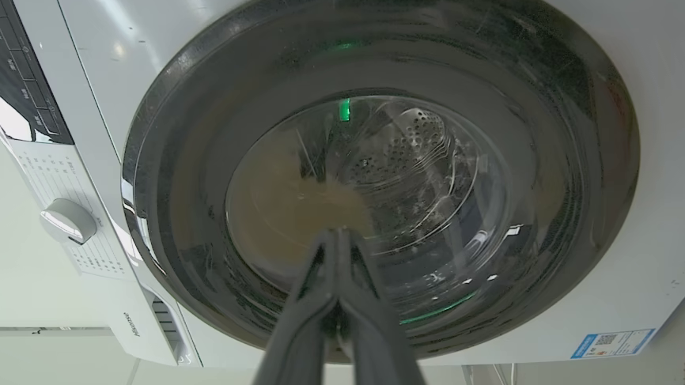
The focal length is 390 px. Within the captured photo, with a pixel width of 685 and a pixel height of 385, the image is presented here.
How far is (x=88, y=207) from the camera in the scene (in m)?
0.447

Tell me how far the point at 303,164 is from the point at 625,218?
34.2cm

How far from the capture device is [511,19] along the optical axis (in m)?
0.295

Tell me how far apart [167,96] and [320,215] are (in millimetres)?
219

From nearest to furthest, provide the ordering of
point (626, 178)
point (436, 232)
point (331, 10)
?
point (331, 10) → point (626, 178) → point (436, 232)

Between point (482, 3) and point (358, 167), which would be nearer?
point (482, 3)

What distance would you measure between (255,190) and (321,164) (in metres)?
0.077

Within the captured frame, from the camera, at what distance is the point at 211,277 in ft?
1.466

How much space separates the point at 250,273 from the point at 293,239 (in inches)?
2.66

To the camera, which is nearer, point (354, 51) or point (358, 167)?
point (354, 51)

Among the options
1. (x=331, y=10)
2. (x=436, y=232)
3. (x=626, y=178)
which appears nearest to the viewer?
(x=331, y=10)

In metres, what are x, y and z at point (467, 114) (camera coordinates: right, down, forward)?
(0.105, -0.067, 0.339)

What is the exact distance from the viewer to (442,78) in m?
0.318

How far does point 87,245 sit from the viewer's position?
475 millimetres

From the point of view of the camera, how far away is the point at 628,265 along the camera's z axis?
1.619 feet

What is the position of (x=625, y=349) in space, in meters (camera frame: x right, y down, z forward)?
(0.450, 0.249, 0.603)

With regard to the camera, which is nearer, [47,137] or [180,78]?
[180,78]

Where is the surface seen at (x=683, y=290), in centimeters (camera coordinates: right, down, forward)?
(47.6, 13.7, 53.3)

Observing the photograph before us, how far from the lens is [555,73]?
12.45 inches

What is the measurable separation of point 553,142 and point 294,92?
229 millimetres

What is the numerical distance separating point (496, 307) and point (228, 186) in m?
0.356

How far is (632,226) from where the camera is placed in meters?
0.455

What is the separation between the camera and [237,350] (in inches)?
22.14
